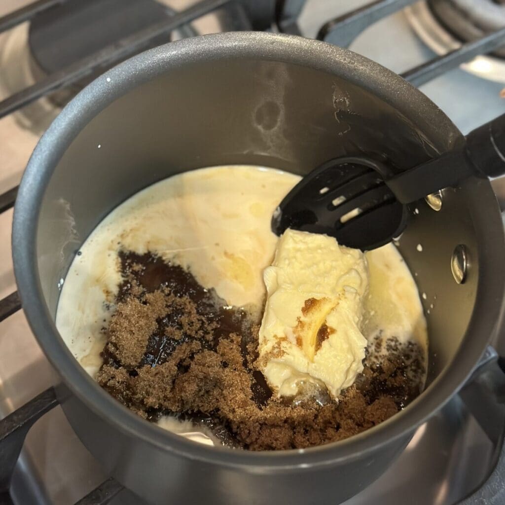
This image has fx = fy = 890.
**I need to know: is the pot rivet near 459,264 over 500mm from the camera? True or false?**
False.

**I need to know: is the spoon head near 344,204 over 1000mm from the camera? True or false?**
False.

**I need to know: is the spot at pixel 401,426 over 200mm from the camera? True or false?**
True.

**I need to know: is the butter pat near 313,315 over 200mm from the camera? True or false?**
True.

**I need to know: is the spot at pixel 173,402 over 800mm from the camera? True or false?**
False.

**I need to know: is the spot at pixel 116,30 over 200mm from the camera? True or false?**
True.

